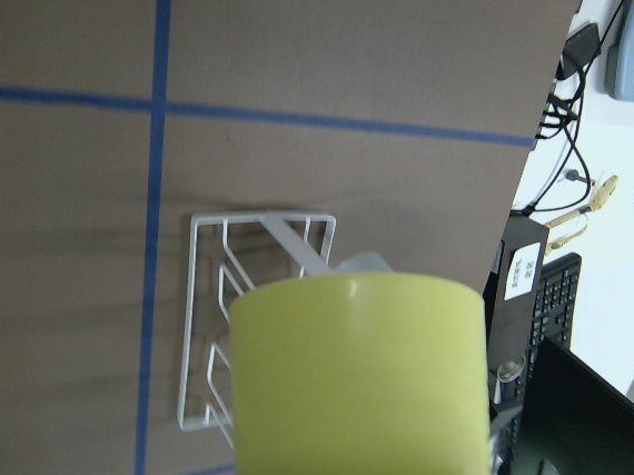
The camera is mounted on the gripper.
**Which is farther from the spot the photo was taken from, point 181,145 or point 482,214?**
point 482,214

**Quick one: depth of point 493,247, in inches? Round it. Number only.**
24

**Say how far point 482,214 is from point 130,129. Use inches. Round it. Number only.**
15

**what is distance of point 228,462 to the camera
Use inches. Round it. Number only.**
23

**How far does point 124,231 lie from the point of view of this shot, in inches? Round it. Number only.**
16

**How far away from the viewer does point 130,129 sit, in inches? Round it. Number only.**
15

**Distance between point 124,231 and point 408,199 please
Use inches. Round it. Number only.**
11

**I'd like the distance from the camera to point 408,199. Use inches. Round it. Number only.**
21

